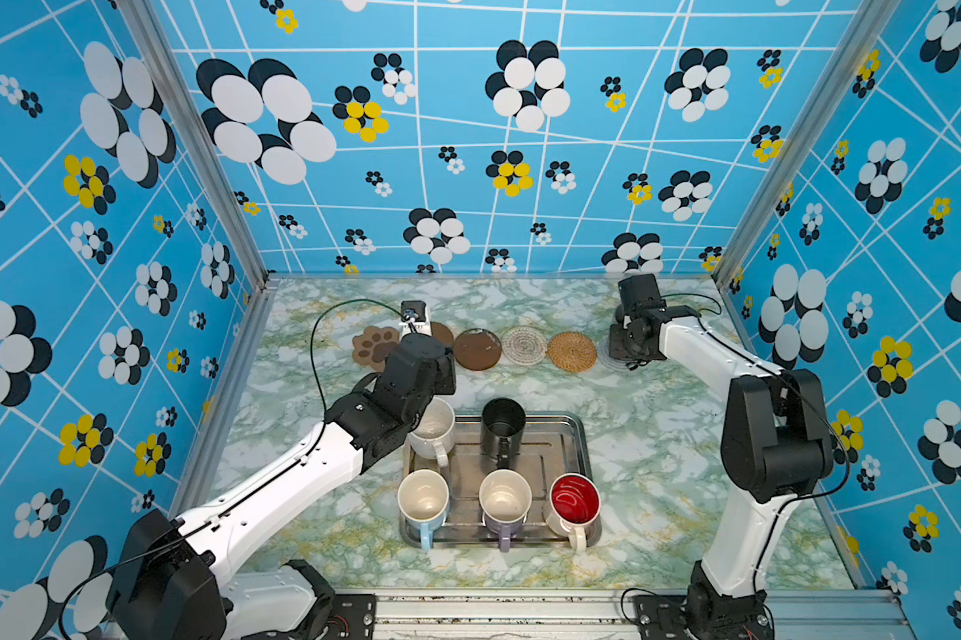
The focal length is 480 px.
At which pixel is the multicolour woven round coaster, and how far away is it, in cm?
(522, 346), 108.5 cm
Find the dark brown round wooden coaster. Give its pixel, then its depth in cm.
(441, 334), 111.2 cm
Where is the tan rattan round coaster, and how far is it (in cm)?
(571, 351), 108.0 cm
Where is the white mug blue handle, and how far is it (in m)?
(423, 496), 0.861 m
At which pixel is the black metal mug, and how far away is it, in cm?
(503, 420), 91.8 cm
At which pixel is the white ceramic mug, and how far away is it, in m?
(437, 428), 0.950 m
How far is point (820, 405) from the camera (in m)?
0.525
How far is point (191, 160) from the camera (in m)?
0.971
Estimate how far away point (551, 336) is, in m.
1.105
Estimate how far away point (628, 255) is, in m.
1.232
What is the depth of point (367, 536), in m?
0.840
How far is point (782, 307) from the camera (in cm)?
104.9
